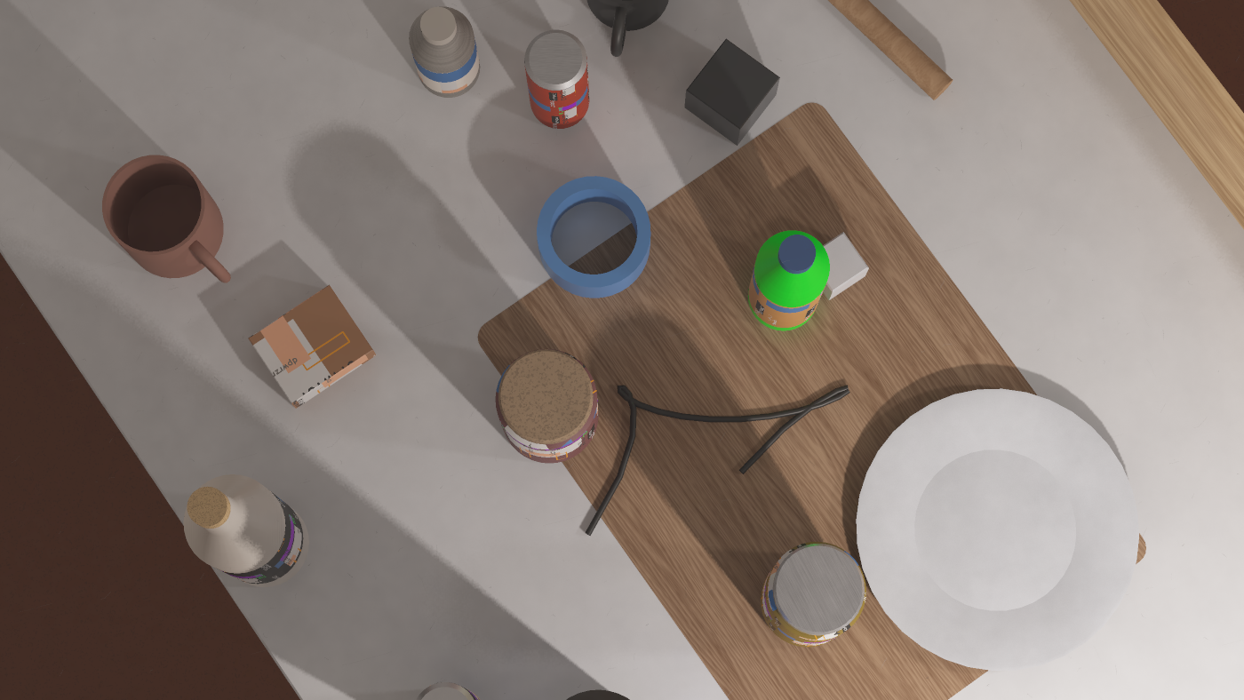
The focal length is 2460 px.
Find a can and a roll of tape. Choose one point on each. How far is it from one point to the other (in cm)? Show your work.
Can: at (557, 78), depth ≈ 206.3 cm
Roll of tape: at (576, 197), depth ≈ 215.2 cm
Difference in the image plane ≈ 9.6 cm
Depth difference = 215.2 − 206.3 = 8.9 cm
Straight-line distance = √(difference in the image plane² + depth difference²) = √(9.6² + 8.9²) = 13.1 cm
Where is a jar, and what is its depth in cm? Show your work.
Pixel: (813, 594)
Opposite edges: (778, 560), (847, 629)
Span in the image = √((847 − 778)² + (629 − 560)²) = 98 px
Real span ≈ 7.8 cm
Depth = focal length × real span / span in the image = 2460 × 7.8 / 98 = 195.8 cm
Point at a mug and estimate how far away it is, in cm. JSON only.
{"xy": [625, 17], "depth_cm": 217.0}
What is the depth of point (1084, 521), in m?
2.127
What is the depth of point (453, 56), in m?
2.102
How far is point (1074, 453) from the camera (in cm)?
213.1
